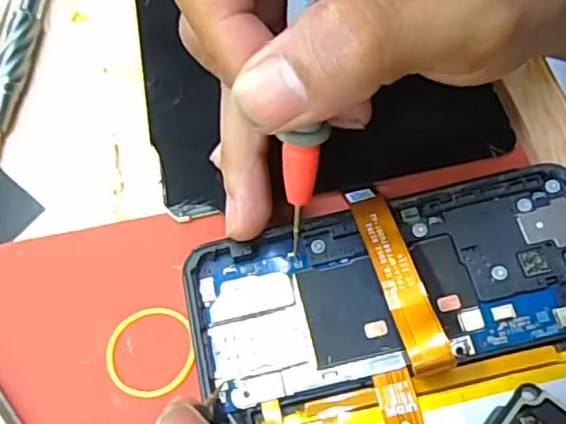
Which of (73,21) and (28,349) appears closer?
(28,349)

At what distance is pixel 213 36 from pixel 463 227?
3.70 inches

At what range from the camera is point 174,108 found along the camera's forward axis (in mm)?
220

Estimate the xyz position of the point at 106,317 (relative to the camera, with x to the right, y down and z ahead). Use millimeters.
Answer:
(-55, 33, 186)

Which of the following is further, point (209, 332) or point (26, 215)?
point (26, 215)

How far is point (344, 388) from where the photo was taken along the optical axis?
16.5 centimetres

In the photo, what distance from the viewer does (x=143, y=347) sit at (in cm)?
18.0

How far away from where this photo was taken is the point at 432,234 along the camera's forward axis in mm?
183

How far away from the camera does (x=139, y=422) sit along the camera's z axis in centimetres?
17.0

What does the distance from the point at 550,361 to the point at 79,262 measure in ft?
0.484

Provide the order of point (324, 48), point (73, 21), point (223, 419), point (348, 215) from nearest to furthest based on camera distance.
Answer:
point (324, 48) < point (223, 419) < point (348, 215) < point (73, 21)

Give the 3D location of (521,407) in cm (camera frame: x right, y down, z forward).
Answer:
(6.3, 5.1, 15.4)

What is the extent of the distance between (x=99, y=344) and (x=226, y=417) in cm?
4.7

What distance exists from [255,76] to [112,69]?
125mm

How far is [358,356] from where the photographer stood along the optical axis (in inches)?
6.63

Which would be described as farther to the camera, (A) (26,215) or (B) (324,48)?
(A) (26,215)

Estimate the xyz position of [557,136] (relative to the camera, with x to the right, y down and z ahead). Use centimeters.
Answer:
(9.5, -2.6, 20.9)

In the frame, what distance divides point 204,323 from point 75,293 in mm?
46

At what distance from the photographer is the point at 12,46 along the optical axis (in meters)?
0.241

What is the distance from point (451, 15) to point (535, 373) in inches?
3.84

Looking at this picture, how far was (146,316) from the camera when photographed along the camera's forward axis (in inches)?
7.29

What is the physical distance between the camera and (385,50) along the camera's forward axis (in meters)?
0.126

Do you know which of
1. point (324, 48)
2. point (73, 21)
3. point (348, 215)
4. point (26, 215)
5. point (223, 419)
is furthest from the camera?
point (73, 21)
